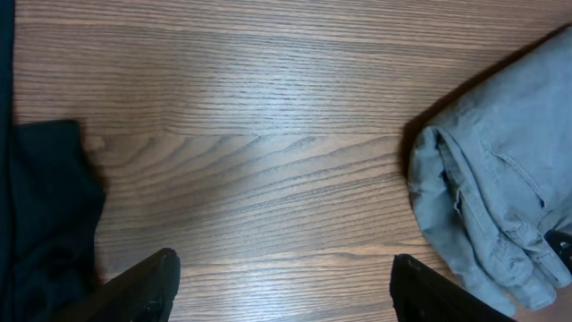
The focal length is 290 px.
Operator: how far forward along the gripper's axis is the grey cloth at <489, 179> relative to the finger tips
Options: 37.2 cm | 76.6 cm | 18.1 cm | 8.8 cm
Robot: 18.1 cm
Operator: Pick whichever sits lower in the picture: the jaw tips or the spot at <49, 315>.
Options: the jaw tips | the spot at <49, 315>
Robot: the spot at <49, 315>
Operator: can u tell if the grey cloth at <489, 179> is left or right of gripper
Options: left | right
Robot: right
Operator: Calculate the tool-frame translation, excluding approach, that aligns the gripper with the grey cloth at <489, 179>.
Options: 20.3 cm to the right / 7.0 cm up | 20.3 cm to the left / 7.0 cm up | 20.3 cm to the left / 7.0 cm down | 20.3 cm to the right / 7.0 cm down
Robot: 20.3 cm to the right / 7.0 cm down
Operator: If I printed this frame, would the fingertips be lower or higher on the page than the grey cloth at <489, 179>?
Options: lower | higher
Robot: lower
